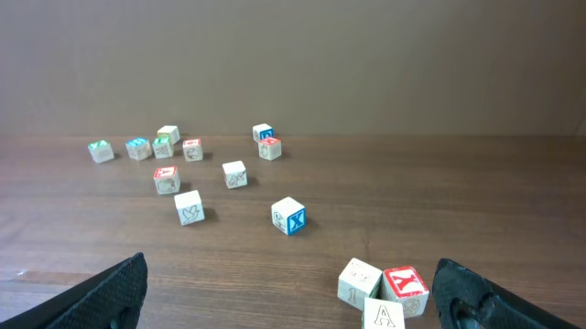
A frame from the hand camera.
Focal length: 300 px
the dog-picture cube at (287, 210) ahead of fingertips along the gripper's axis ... 9 in
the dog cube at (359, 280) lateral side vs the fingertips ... Right
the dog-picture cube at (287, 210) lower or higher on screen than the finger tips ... Higher
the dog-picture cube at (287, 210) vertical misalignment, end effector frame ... Down by 5 in
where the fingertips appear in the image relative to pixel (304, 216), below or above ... Below
